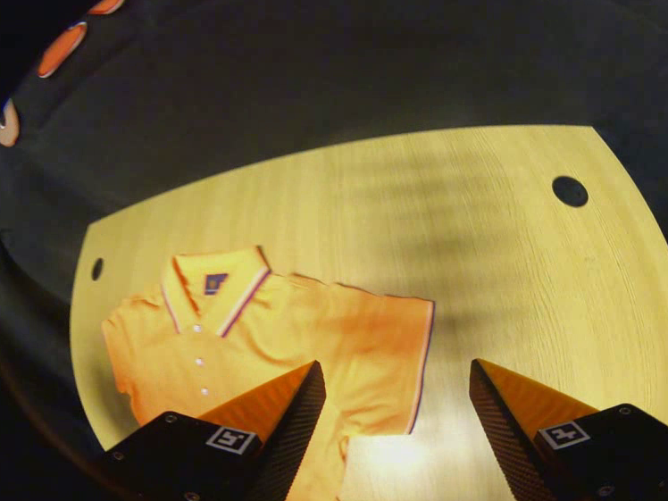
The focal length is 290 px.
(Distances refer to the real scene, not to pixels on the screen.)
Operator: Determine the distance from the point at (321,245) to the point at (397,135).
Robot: 20.8 cm.
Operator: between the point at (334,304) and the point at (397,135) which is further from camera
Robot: The point at (397,135).
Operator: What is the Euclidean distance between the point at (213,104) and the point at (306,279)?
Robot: 26.6 cm.
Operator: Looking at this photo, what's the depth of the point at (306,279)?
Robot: 31.0 cm.
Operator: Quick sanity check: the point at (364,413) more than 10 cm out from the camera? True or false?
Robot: True.
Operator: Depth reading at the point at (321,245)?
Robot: 32.7 cm.
